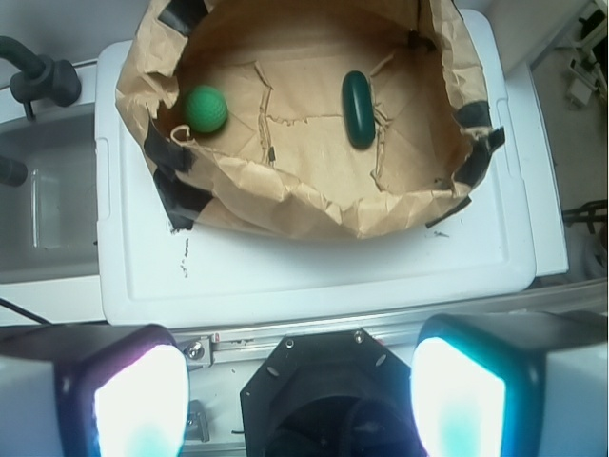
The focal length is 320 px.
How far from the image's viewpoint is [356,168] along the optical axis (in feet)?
0.966

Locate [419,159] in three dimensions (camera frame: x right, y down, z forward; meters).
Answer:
(0.121, -0.069, 0.290)

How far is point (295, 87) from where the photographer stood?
0.307 m

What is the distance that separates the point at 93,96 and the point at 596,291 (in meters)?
0.562

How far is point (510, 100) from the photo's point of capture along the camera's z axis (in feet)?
0.983

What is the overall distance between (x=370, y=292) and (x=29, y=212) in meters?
0.372

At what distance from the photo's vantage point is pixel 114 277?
29.8 centimetres

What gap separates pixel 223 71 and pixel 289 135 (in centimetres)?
9.5

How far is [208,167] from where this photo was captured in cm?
20.7

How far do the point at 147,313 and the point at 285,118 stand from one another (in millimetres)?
230

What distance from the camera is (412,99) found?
11.62 inches

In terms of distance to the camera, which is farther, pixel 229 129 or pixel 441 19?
pixel 229 129

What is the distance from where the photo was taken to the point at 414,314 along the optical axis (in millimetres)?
289

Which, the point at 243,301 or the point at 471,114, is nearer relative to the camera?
the point at 471,114

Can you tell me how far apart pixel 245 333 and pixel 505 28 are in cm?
38.8

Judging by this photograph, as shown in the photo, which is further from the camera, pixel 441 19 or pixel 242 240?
pixel 242 240

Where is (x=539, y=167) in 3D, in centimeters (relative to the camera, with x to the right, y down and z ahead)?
(25.0, -6.6, 29.6)

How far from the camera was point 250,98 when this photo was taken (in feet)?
1.000

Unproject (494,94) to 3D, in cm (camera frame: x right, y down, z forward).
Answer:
(20.5, -13.8, 29.7)

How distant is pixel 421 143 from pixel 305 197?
15.5 centimetres

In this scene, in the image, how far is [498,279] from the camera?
0.289 m
